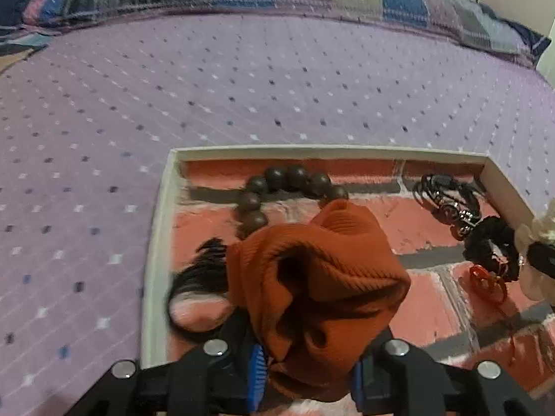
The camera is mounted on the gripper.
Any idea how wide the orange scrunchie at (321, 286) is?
Around 4.6 centimeters
